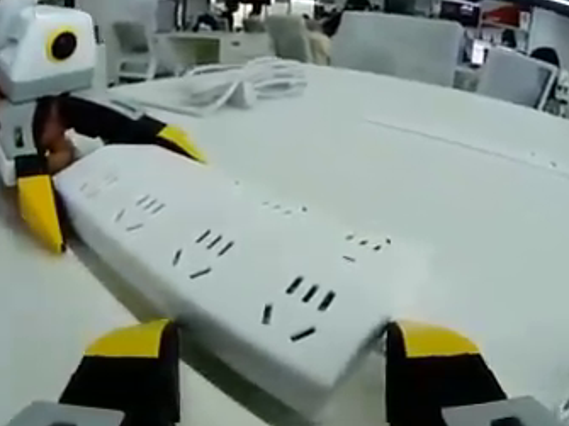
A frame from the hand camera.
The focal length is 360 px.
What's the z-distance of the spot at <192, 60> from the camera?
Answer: Estimated at 3.152m.
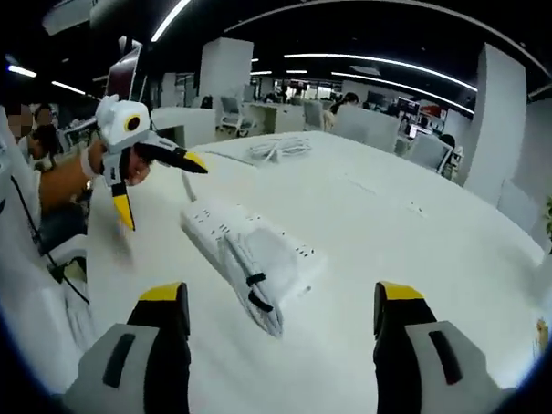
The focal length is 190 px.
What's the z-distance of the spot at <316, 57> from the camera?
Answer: Estimated at 4.019m.
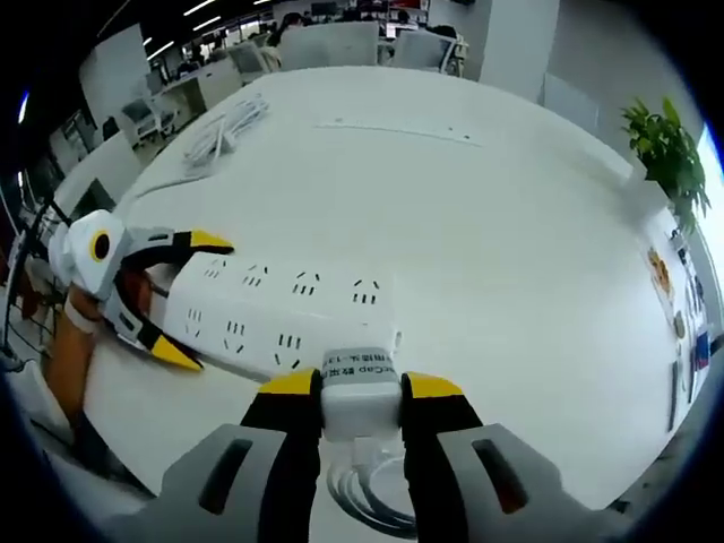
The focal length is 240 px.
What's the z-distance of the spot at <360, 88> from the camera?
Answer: Estimated at 0.507m.
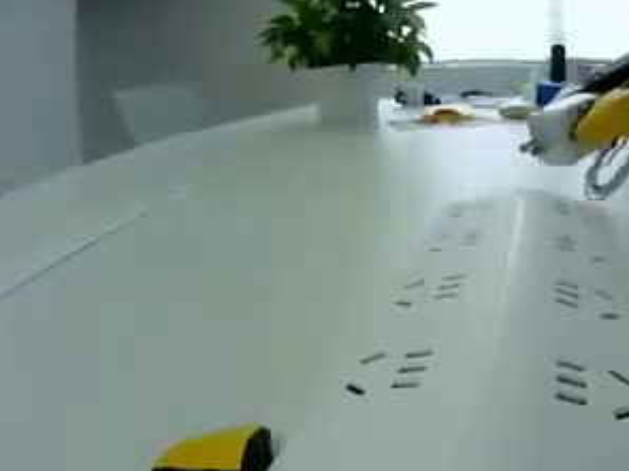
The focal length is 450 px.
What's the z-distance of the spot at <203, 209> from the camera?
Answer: Estimated at 0.383m.
